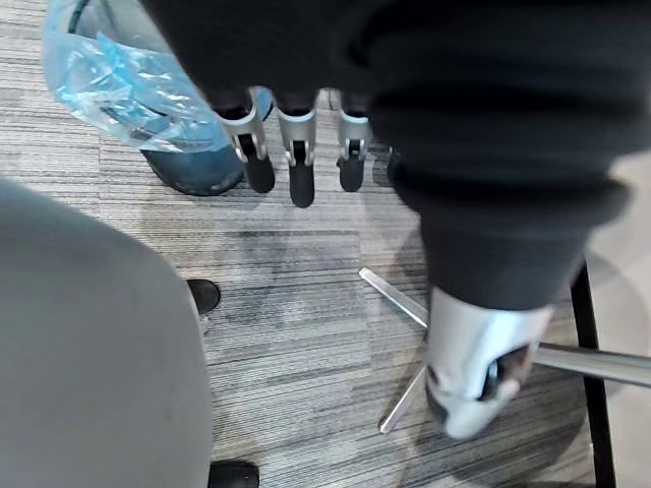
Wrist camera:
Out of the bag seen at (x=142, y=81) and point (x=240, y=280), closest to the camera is the bag seen at (x=142, y=81).
